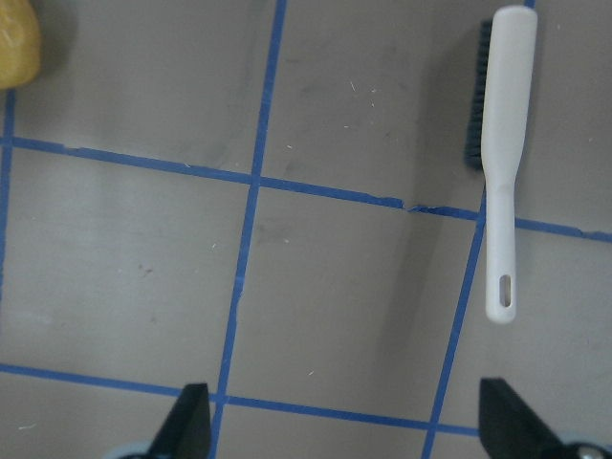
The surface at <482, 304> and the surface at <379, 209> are 15.2 cm apart.
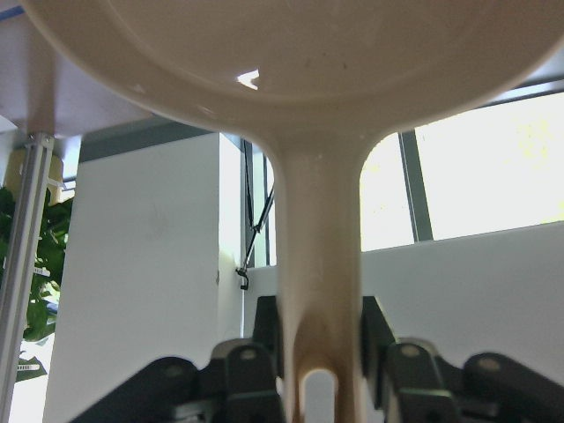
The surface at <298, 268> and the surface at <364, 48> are 10.9 cm apart.
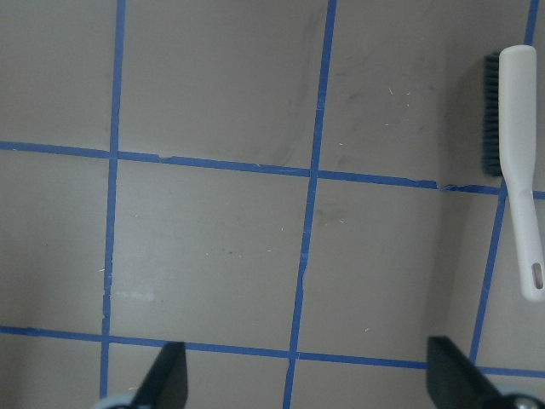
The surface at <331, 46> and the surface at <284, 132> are 11.2 cm apart.
